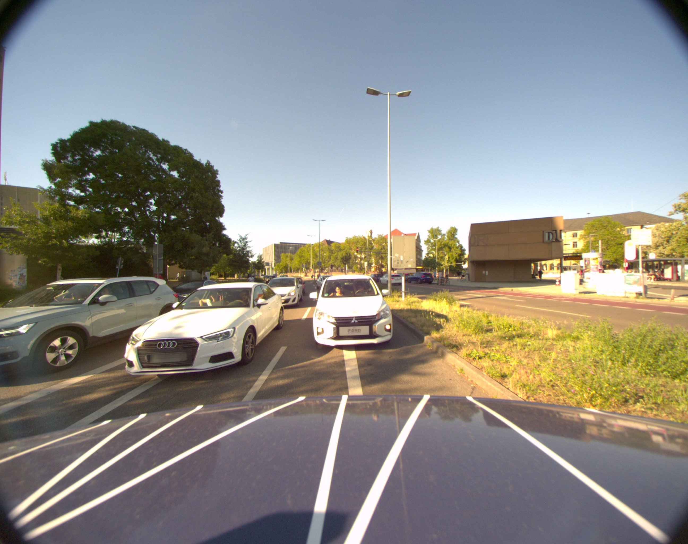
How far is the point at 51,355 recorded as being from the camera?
4102mm

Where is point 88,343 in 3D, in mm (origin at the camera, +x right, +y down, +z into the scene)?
(-4976, 1318, 4676)

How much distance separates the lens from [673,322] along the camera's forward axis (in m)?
7.47

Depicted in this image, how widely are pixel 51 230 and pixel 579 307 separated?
21.2m

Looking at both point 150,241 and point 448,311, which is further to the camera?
point 150,241

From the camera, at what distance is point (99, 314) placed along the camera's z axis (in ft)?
16.3

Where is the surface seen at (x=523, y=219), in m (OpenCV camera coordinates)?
(20.89, -6.42, 28.37)

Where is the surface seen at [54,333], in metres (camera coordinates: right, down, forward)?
(-4.96, 1.00, 4.13)

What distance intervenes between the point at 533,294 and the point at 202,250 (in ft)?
83.0

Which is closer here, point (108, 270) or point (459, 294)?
point (459, 294)

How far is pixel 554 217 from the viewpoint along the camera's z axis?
27060 mm

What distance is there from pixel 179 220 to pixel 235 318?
29636mm

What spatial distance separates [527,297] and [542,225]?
18774 millimetres

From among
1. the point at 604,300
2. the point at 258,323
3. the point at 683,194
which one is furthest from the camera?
the point at 683,194

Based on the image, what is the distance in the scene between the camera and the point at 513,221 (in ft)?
94.3

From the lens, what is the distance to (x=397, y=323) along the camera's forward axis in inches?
289

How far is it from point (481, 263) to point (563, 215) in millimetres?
9866

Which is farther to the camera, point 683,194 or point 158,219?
point 683,194

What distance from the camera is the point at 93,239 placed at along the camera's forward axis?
34.6 ft

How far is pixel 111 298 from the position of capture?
5.71m

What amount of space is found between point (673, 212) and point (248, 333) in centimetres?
9632

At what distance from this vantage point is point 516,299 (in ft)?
45.7

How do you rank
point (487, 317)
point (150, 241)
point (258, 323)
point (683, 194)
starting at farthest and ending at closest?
point (683, 194) → point (150, 241) → point (487, 317) → point (258, 323)
